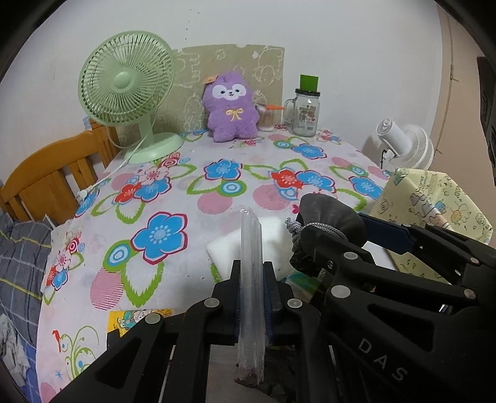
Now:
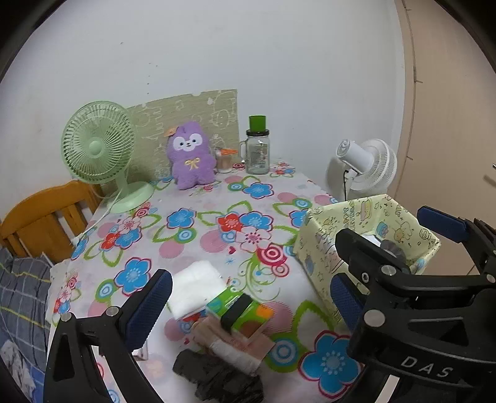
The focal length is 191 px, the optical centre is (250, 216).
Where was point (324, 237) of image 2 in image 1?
[423, 198]
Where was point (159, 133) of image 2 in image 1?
[194, 82]
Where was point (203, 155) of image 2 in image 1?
[246, 106]
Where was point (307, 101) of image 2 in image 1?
[352, 73]
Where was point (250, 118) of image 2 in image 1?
[301, 76]
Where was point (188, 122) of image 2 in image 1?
[229, 73]
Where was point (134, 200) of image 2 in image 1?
[159, 150]
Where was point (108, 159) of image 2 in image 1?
[137, 95]
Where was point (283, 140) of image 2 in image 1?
[326, 108]
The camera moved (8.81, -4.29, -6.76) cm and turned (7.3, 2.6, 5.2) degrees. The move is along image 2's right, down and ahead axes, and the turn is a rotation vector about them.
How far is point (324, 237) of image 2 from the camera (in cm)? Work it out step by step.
In image 1: (423, 198)
Lens distortion: too large to triangulate
Estimated depth ≈ 21.9 cm
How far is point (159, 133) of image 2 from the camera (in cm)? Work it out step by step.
In image 1: (194, 82)
Lens distortion: too large to triangulate
Estimated depth ≈ 55.5 cm
